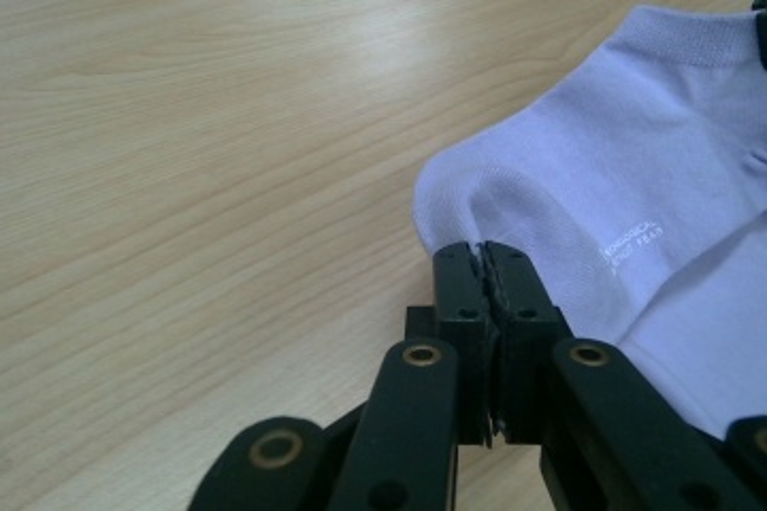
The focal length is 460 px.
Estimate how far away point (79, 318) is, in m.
0.163
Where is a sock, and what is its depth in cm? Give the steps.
Pixel: (653, 154)
Edges: (555, 88), (695, 253)
Size in pixels = sqrt((695 - 555)**2 + (253 - 88)**2) = 216 px
Physical size ~ 7.9 cm
Distance = focal length * physical size / size in pixels = 460 * 7.9 / 216 = 16.8 cm
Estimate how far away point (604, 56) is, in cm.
16.9
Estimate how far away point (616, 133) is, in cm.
16.9
